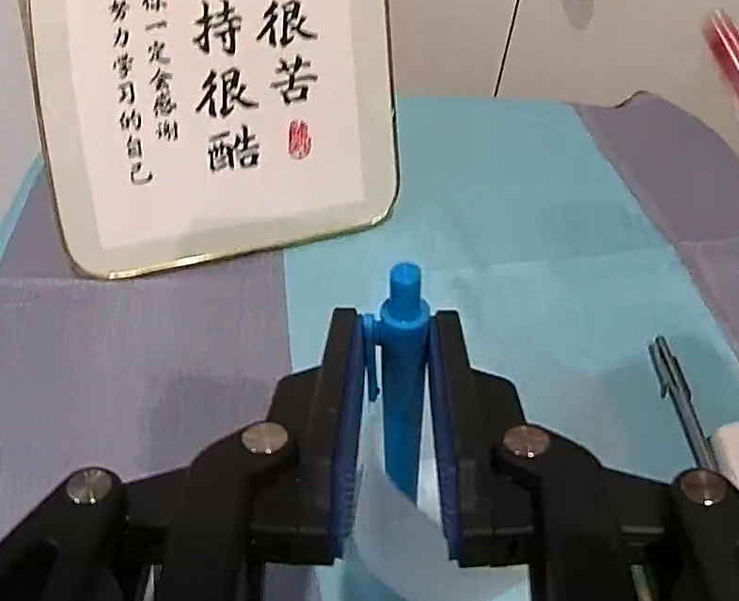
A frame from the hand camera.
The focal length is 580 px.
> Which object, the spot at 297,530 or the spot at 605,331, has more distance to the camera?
Out of the spot at 297,530 and the spot at 605,331, the one further from the camera is the spot at 605,331.
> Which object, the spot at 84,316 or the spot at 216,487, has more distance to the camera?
Out of the spot at 84,316 and the spot at 216,487, the one further from the camera is the spot at 84,316.
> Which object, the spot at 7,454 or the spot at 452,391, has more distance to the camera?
Out of the spot at 7,454 and the spot at 452,391, the one further from the camera is the spot at 7,454.
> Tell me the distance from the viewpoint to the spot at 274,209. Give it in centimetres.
From the lens, the spot at 274,209 is about 30.7 centimetres away.
